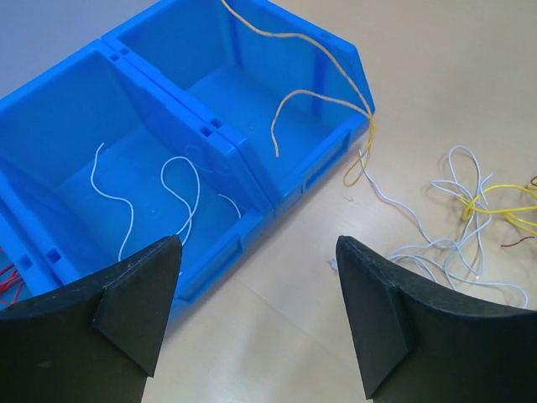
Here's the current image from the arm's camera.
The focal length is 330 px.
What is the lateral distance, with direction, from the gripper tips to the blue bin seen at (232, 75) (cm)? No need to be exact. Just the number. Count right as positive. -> -5
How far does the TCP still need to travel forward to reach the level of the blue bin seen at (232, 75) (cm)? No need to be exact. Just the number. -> 33
